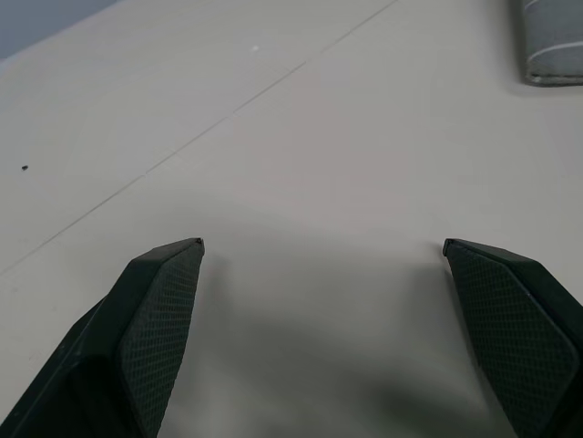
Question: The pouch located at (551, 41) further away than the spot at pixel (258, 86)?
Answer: no

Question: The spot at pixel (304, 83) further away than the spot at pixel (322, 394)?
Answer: yes

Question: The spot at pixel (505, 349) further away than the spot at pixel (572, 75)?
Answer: no

